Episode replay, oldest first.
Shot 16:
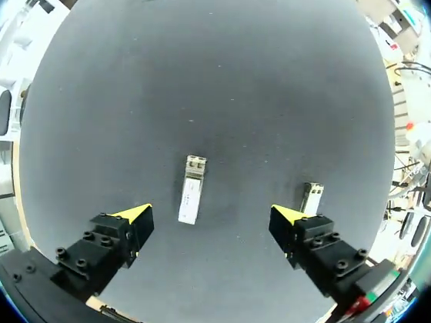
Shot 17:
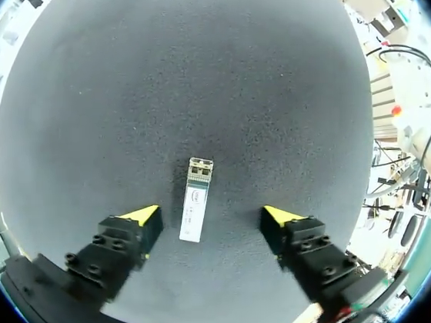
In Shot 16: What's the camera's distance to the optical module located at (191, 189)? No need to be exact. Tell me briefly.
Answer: Measured from the camera, the optical module located at (191, 189) is 5 inches away.
